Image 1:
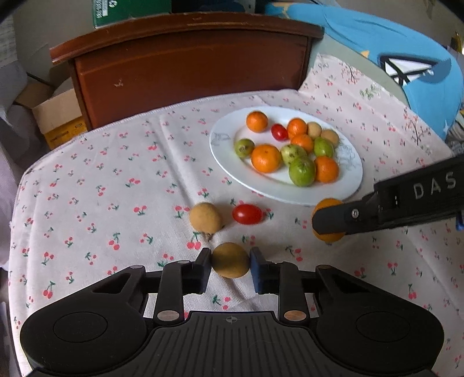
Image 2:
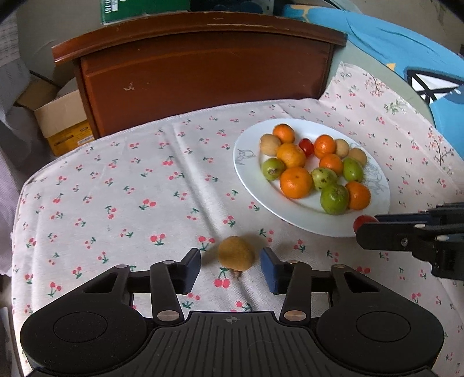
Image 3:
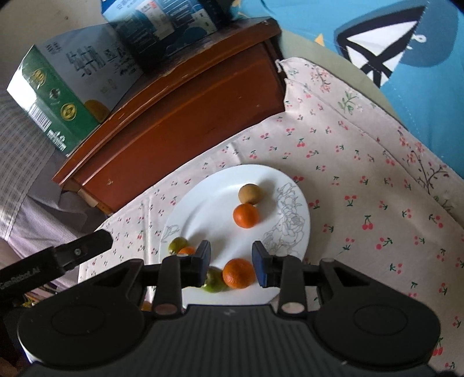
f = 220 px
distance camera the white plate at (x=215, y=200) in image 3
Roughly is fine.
around 31 cm
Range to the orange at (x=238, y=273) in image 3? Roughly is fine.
around 20 cm
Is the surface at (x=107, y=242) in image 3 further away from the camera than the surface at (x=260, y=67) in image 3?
no
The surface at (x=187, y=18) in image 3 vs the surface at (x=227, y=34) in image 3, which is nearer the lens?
the surface at (x=227, y=34) in image 3
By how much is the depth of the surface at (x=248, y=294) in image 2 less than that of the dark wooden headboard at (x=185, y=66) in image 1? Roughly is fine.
14 cm
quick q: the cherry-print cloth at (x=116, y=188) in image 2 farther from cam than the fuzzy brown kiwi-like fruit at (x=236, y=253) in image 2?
yes
